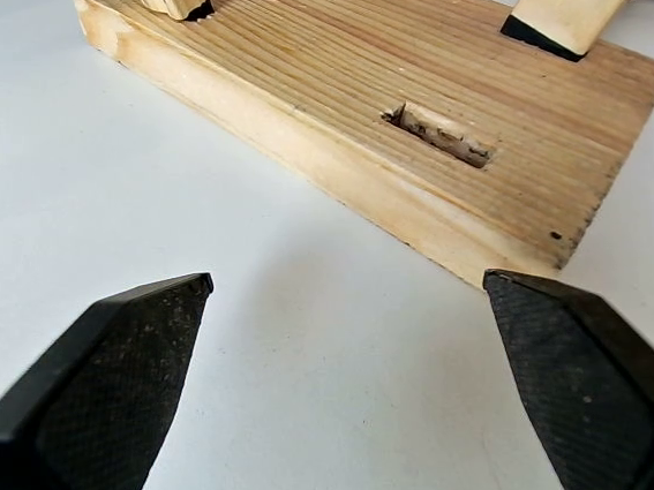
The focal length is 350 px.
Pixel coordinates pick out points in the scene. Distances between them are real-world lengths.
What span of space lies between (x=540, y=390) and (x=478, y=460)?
0.123 feet

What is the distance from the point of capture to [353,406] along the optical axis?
101mm

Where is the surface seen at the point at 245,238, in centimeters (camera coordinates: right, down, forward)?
(-3.2, -0.3, 13.6)

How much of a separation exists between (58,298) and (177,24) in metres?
0.132

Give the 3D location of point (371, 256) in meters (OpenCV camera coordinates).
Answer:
(0.017, 0.004, 0.132)

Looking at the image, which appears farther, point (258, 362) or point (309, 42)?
point (309, 42)

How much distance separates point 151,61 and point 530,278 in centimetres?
19.6

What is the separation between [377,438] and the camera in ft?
0.316

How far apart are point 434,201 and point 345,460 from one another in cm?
8.2

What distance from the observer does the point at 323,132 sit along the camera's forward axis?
0.426ft

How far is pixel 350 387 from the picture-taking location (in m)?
0.104

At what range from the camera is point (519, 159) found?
0.119 meters

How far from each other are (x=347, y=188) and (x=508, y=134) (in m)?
0.061

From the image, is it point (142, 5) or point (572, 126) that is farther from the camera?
point (142, 5)

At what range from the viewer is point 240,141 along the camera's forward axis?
171 mm

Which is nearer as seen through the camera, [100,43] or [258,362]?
[258,362]

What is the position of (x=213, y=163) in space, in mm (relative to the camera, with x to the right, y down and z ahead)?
(-51, -37, 161)

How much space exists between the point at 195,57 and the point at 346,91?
0.069 m

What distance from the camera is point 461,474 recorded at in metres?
0.091

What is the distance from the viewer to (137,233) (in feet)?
0.451

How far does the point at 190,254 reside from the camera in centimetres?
13.2
